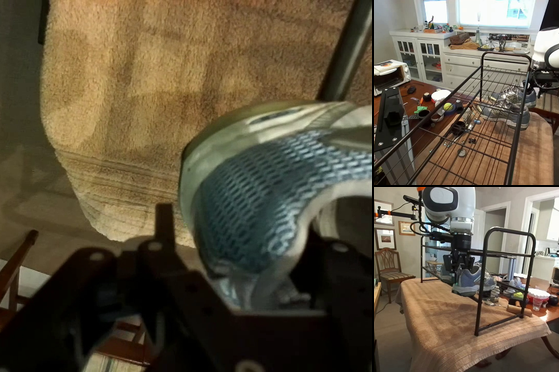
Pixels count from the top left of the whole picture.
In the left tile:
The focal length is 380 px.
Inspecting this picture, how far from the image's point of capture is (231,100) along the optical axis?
1.137 feet

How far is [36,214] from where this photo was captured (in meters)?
1.272

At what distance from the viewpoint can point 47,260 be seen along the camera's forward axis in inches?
53.04

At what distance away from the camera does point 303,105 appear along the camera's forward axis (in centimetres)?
16.7

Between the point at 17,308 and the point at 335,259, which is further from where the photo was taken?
the point at 17,308

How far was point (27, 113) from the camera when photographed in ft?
3.648

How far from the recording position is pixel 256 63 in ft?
1.095

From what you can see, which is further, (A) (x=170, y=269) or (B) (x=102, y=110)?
(B) (x=102, y=110)

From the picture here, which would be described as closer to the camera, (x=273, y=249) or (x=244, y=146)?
(x=273, y=249)

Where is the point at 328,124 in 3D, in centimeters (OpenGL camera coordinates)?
(5.6, 2.4, -15.6)

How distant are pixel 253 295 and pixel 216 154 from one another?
0.061 m

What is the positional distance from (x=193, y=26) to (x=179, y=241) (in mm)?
212

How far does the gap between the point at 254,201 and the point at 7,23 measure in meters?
1.079

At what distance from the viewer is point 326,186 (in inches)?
5.21

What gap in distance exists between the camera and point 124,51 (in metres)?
0.328

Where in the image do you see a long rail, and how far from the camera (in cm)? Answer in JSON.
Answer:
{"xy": [351, 49], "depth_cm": 19.4}

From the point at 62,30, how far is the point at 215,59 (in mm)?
134

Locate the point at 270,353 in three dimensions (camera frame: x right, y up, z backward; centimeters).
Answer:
(1.8, -3.6, -8.4)
